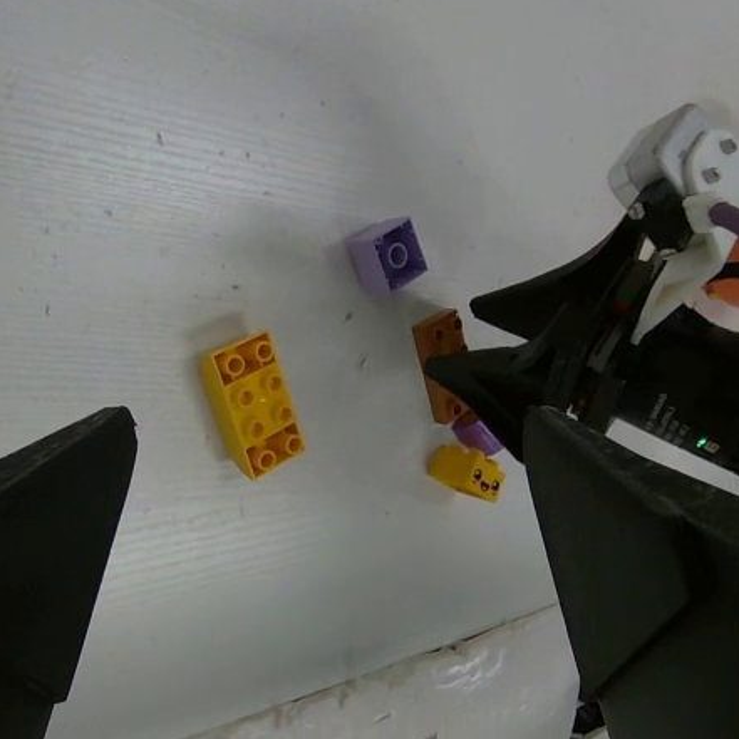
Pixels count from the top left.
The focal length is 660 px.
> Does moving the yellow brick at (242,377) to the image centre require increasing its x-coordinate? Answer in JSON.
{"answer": "yes"}
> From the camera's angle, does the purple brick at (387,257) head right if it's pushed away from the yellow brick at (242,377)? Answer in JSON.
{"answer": "yes"}
